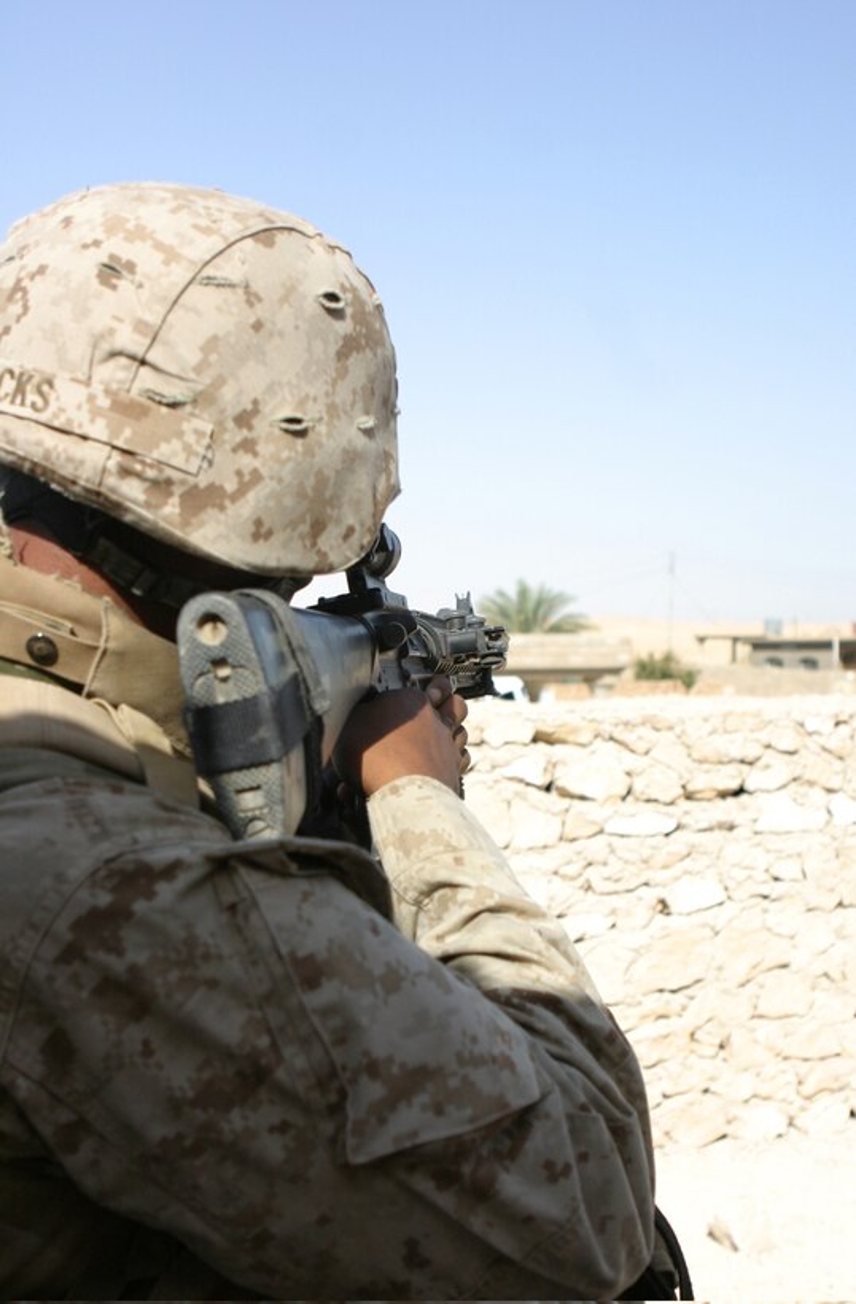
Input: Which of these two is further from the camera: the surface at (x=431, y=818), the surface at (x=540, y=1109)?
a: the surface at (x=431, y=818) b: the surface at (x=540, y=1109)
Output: a
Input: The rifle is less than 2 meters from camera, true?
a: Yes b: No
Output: a
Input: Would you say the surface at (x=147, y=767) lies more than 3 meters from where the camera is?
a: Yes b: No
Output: b
